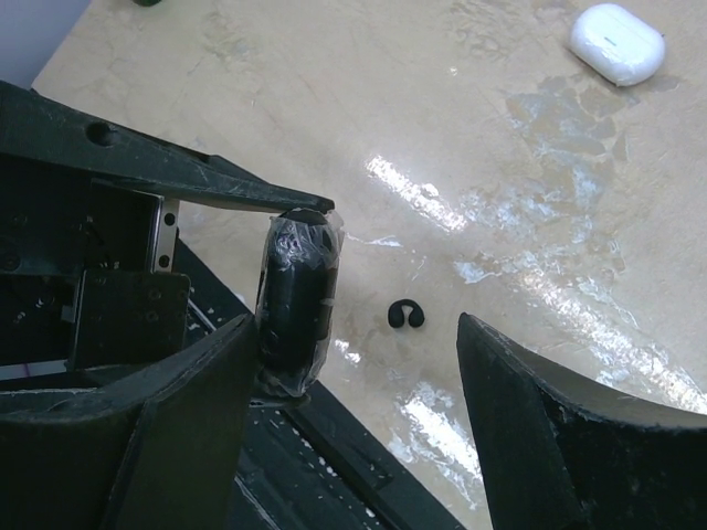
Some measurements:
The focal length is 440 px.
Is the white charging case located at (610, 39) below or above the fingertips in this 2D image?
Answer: The white charging case located at (610, 39) appears above the fingertips in the 2D image.
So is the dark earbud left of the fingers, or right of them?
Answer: It's right for the dark earbud.
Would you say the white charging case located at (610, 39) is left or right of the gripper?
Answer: Right for the white charging case.
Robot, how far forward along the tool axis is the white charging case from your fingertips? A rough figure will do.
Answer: 232 mm ahead.
